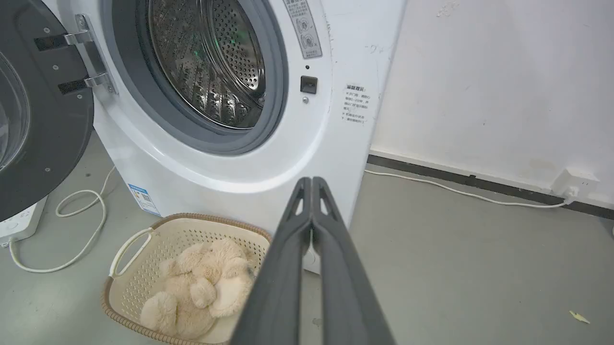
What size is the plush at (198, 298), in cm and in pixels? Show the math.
Physical size ≈ 14.9 cm
Edges: (176, 258), (212, 323)
Apparent size = sqrt((212 - 176)^2 + (323 - 258)^2) = 74 px
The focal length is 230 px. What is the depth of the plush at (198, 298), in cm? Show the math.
Distance from the camera = focal length * physical size / apparent size = 230 * 14.9 / 74 = 46.3 cm
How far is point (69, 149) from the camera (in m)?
0.432
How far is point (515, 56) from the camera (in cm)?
60.6
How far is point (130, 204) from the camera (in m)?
0.759
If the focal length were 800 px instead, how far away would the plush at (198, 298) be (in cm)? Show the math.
Distance from the camera = focal length * physical size / apparent size = 800 * 14.9 / 74 = 161.1 cm
